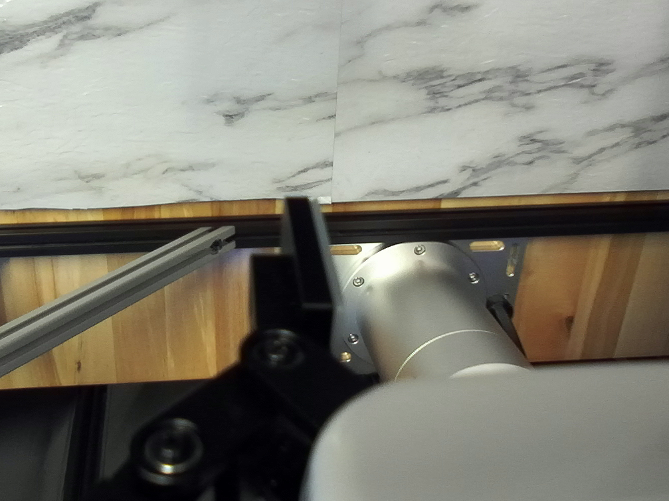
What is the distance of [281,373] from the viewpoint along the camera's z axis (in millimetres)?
99

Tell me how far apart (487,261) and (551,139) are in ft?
0.362

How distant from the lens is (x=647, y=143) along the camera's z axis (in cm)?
59.2

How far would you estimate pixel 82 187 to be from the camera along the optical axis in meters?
0.506

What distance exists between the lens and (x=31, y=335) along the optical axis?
0.391 metres

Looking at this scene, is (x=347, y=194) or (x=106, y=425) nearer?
(x=347, y=194)

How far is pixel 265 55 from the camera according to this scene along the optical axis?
0.491 metres

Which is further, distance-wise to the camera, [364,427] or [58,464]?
[58,464]

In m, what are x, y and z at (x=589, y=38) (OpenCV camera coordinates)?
(0.183, -0.156, 0.540)

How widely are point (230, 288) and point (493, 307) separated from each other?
225 mm

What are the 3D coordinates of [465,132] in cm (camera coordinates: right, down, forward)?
(9.8, -9.1, 55.5)

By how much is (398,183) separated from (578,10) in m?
0.176

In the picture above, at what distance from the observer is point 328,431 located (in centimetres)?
7.7

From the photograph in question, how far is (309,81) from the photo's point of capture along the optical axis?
0.508 meters

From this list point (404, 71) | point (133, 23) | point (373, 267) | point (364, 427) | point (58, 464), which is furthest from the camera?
point (58, 464)

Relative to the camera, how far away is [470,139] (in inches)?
21.98

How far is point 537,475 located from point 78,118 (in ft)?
1.550

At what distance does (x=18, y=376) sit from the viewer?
0.578 m

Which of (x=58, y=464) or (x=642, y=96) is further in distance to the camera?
(x=58, y=464)

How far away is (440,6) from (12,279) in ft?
1.266

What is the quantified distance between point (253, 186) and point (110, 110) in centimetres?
12.3

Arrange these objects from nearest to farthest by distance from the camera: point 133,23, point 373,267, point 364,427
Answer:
1. point 364,427
2. point 133,23
3. point 373,267

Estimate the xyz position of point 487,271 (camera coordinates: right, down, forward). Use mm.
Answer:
(125, 17, 616)
